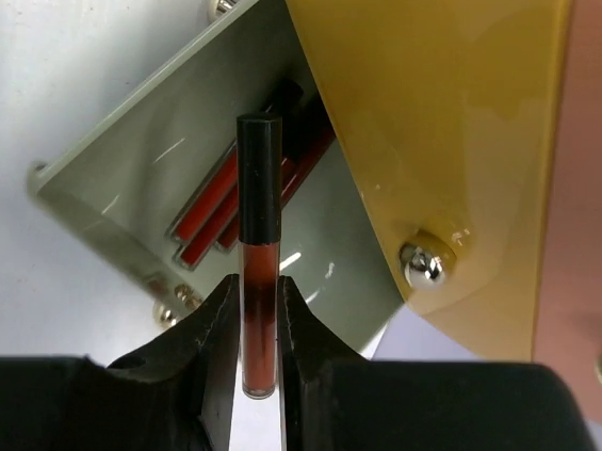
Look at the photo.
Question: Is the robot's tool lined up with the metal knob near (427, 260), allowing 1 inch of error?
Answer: nope

